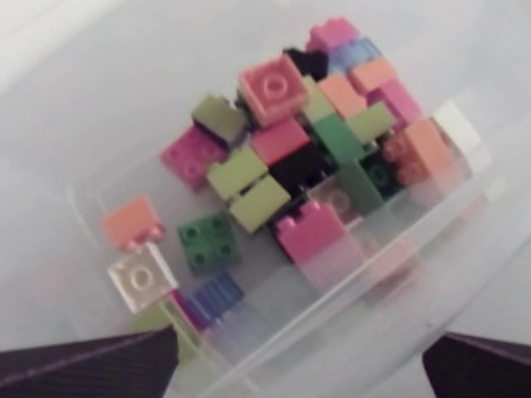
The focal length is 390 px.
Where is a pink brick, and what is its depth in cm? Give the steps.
Pixel: (277, 141)
Edge pixels: (257, 152), (300, 126)
Size in the image = sqrt((300 - 257)^2 + (152 - 126)^2) = 50 px
Actual size: about 3.0 cm
Depth = focal length * actual size / size in the image = 390 * 3.0 / 50 = 23.4 cm
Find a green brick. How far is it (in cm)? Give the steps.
Pixel: (267, 197)
Edge pixels: (238, 222), (280, 185)
Size in the image = sqrt((280 - 238)^2 + (222 - 185)^2) = 56 px
Actual size: about 3.1 cm
Depth = focal length * actual size / size in the image = 390 * 3.1 / 56 = 21.6 cm
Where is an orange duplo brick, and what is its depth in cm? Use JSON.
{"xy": [375, 73], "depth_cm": 24.1}
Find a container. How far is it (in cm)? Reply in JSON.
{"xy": [39, 77], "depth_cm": 37.8}
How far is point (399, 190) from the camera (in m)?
0.235
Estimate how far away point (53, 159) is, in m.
0.312
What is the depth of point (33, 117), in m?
0.344
